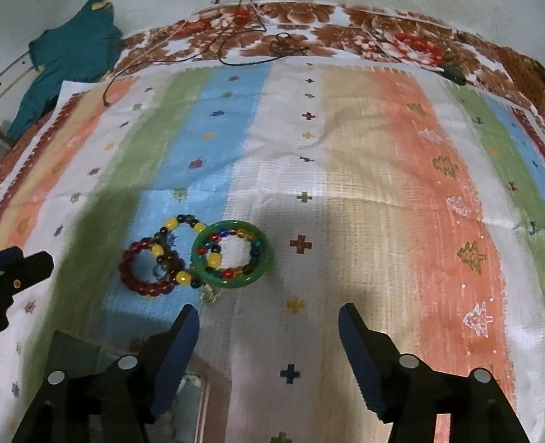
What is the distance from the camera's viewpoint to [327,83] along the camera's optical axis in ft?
1.41

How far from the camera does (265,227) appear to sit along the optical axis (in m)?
0.26

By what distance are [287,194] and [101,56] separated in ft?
2.68

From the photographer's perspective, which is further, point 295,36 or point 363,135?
point 295,36

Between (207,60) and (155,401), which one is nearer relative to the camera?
(155,401)

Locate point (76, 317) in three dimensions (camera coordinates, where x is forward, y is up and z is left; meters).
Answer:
(0.214, -0.097, 0.210)

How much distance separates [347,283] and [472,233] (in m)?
0.17

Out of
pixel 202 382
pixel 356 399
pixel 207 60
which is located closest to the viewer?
pixel 202 382

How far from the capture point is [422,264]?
225 mm

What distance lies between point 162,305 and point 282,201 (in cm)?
15.7

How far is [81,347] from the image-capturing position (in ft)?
0.46

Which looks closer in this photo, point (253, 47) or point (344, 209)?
point (344, 209)

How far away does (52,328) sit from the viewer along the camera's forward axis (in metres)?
0.20

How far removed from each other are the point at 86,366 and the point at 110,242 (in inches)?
6.53

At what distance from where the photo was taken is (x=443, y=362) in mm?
170

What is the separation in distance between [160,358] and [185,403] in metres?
0.07

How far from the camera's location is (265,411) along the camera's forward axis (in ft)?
0.54

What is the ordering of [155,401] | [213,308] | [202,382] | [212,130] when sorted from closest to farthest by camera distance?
[155,401] < [202,382] < [213,308] < [212,130]

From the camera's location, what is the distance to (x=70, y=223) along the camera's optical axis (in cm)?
29.0

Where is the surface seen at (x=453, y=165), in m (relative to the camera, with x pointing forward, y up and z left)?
(0.298, 0.081, -0.245)

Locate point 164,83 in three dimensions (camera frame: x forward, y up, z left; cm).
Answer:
(48.9, 30.3, 23.0)

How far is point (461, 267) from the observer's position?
0.716 ft

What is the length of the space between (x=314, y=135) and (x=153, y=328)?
0.30m
